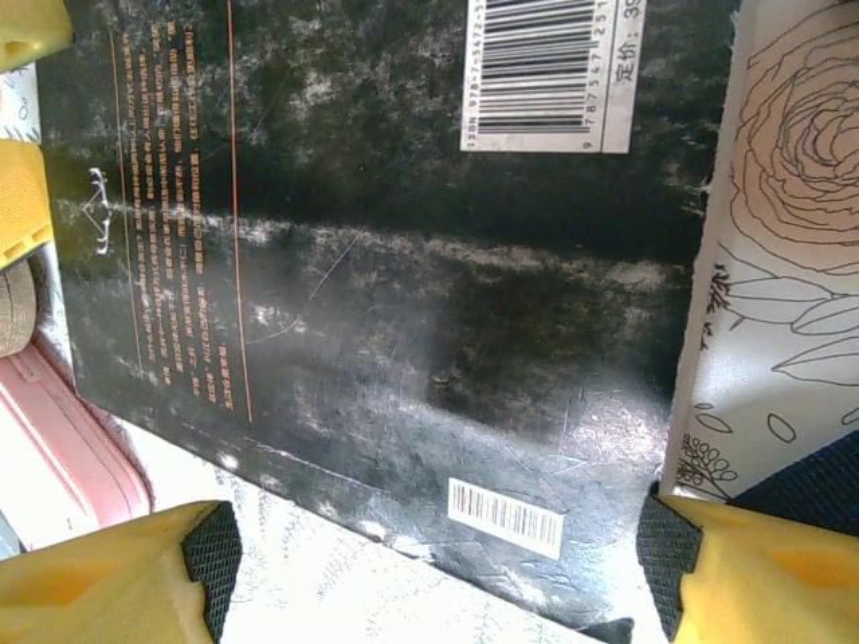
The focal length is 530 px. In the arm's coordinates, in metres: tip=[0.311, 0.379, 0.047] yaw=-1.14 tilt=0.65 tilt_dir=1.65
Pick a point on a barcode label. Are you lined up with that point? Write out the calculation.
Barcode label: at (549, 74)
Going straight down, the gripper lands at: (497, 471)
Gap right in the picture ≈ 0.010 m
Gap up in the picture ≈ 0.076 m
Picture right, in the arm's axes = (cos(yaw), sin(yaw)) = (cos(-1.14), sin(-1.14)) = (0.418, -0.909)
Picture up, in the arm's axes = (-sin(yaw), cos(yaw)) = (0.909, 0.418)
Move = gap right * picture right + gap up * picture up = 0.010 * (0.418, -0.909) + 0.076 * (0.909, 0.418) = (0.073, 0.023) m
Goal = tip + move = (0.311, 0.379) + (0.073, 0.023) = (0.384, 0.402) m
Distance to move = sqrt(0.073^2 + 0.023^2) = 0.077 m
Lined up (within 0.02 m)? 0.077 >= 0.02, so no
